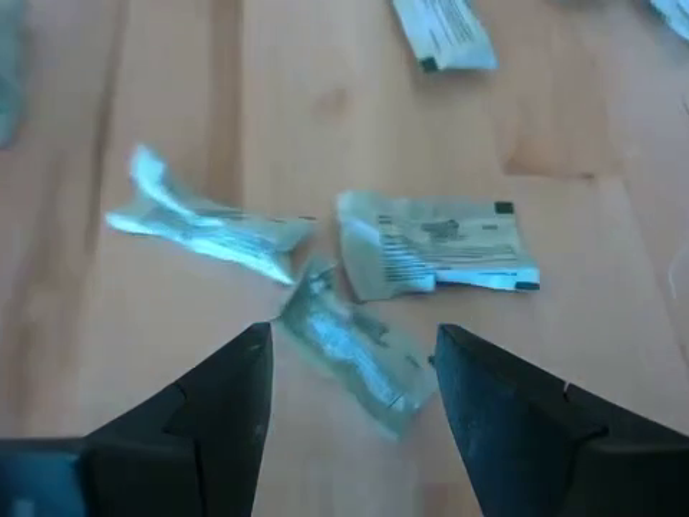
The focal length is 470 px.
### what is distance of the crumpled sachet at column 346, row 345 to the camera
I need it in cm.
12.4

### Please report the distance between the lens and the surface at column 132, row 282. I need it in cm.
13.0

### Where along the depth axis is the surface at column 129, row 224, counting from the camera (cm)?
13.3

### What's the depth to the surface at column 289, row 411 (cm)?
12.3

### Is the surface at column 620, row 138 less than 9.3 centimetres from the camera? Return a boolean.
false

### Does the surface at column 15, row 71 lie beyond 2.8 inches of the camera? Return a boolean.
true

